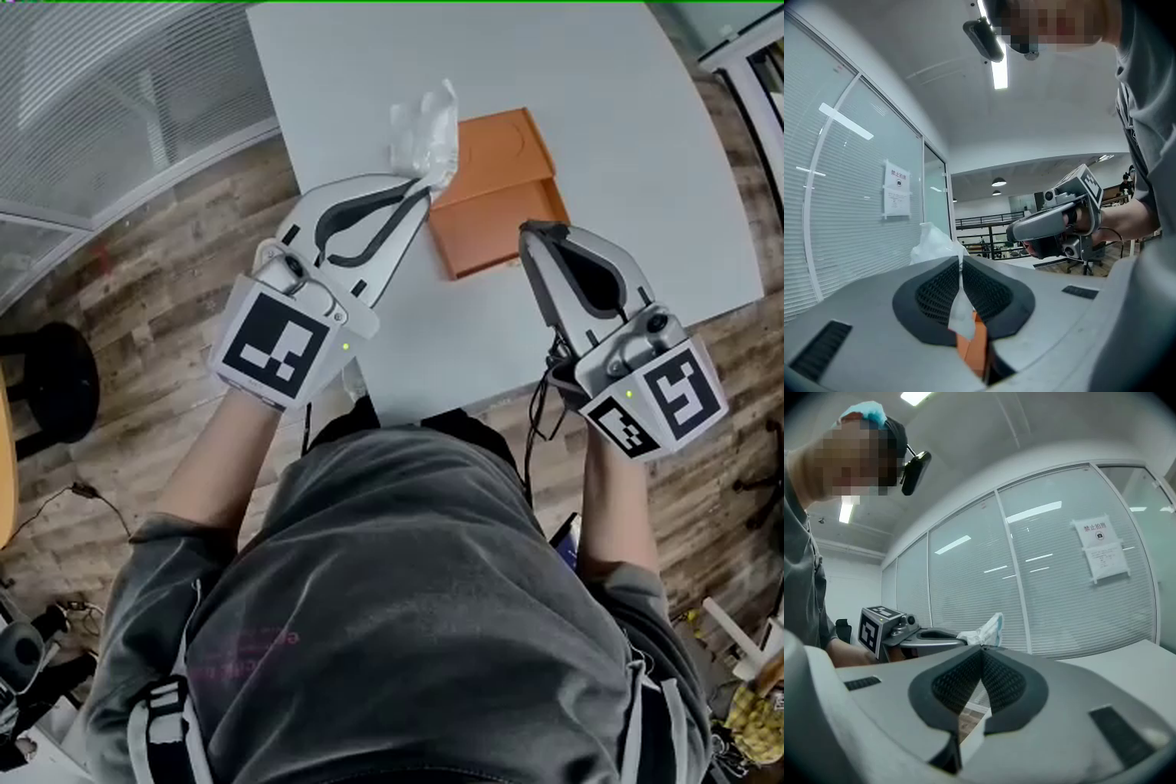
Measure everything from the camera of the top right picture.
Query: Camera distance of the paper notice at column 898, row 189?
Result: 0.89 m
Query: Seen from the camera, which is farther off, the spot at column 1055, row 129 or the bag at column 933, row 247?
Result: the spot at column 1055, row 129
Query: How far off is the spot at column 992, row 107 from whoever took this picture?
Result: 2.41 m
